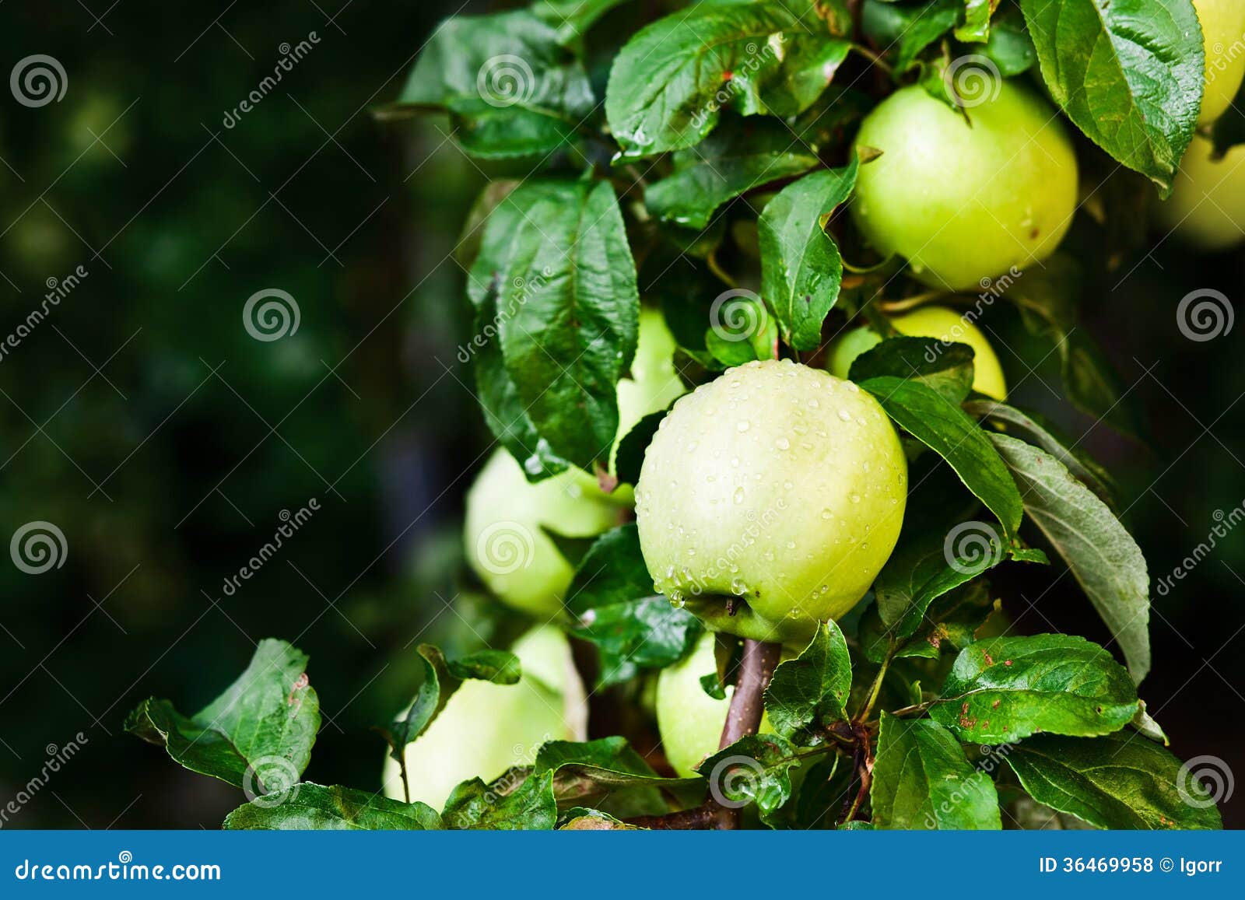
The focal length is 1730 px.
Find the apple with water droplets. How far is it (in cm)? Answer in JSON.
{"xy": [771, 499], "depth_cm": 43.0}
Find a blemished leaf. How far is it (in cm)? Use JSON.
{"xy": [563, 309], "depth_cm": 51.0}
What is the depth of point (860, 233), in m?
0.512
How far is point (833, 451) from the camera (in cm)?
43.4
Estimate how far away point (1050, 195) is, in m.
0.495
